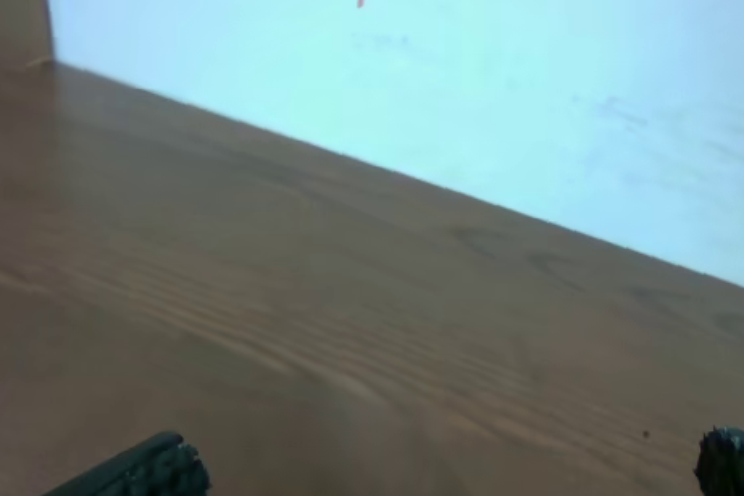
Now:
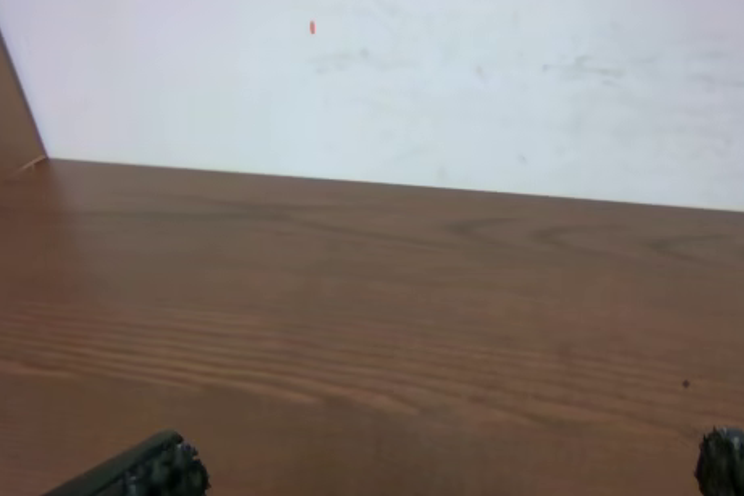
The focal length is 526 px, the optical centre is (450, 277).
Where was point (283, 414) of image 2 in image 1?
[257, 377]
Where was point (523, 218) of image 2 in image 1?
[520, 238]
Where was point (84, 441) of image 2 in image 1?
[50, 362]
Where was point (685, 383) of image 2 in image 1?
[644, 431]
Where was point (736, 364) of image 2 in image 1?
[694, 423]
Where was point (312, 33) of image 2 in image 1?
[357, 9]
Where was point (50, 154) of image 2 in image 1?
[58, 57]
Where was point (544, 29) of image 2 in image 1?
[583, 63]
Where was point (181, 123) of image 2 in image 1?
[204, 62]
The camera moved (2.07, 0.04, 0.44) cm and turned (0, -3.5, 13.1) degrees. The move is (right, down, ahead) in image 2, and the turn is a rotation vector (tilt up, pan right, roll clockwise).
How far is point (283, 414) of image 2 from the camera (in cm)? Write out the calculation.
Match in image 1: (257, 377)
Lens distortion: small
Without the rotation = (257, 377) rotated by (0, 3.5, -13.1) degrees = (319, 412)
Shift in x = 319 - 283 = 36 px
Pixels from centre = 319 - 450 = -131 px
Depth = (focal length * move right - pixels from centre * move ahead) / shift = (526 * 2.07 - (-131) * 0.44) / 36 = (1088.82 - (-57.64)) / 36 = 1146.46 / 36 = 31.8 cm
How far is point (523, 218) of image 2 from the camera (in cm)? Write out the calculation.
Match in image 1: (520, 238)
Lens distortion: small
Without the rotation = (520, 238) rotated by (0, 3.5, -13.1) degrees = (542, 219)
Shift in x = 542 - 523 = 19 px
Pixels from centre = 542 - 450 = 92 px
Depth = (focal length * move right - pixels from centre * move ahead) / shift = (526 * 2.07 - 92 * 0.44) / 19 = (1088.82 - 40.48) / 19 = 1048.34 / 19 = 55.2 cm
